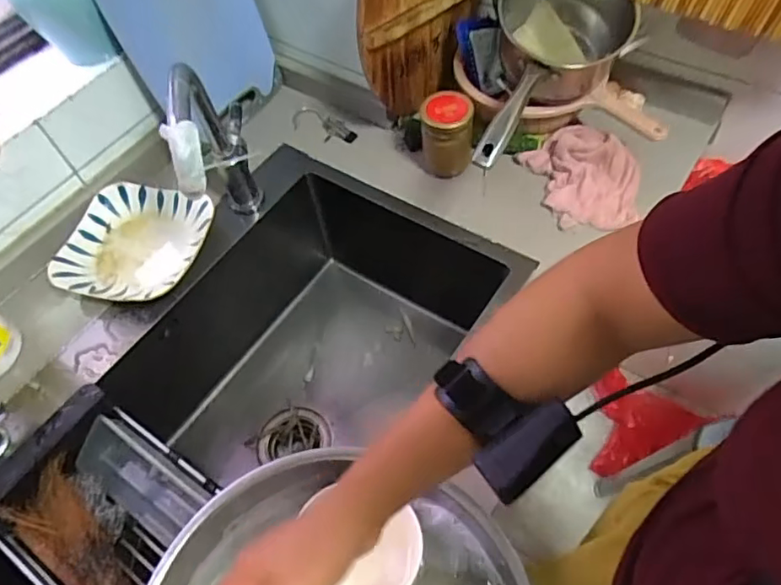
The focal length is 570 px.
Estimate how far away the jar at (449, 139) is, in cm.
80.4
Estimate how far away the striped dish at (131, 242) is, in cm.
78.6
